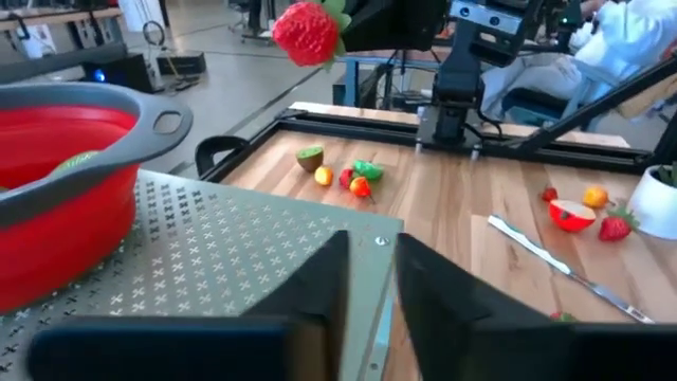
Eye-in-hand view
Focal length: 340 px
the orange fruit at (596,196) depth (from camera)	50.8 centimetres
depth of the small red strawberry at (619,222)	44.6 centimetres
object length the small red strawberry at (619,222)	5.4 centimetres
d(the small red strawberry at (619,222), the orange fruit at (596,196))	7.2 centimetres
